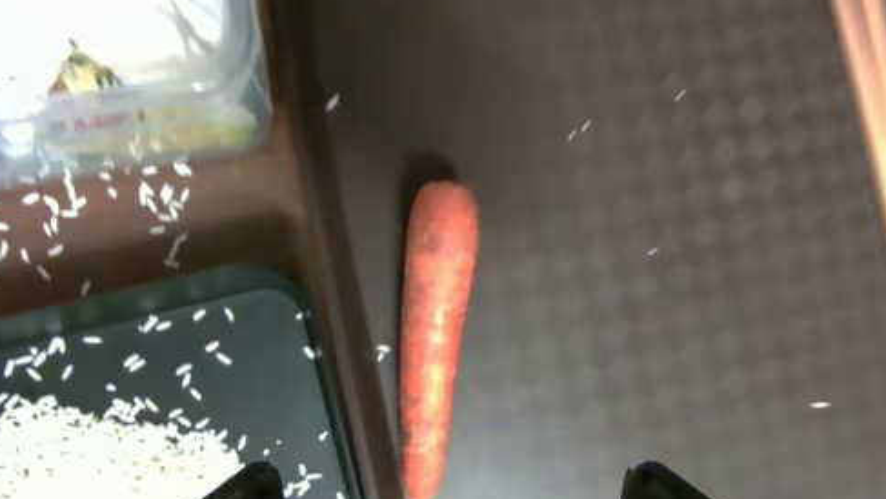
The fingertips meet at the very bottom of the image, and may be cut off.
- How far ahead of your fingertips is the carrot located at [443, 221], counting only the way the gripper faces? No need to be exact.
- ~0.15 m
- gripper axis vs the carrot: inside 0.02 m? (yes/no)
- Yes
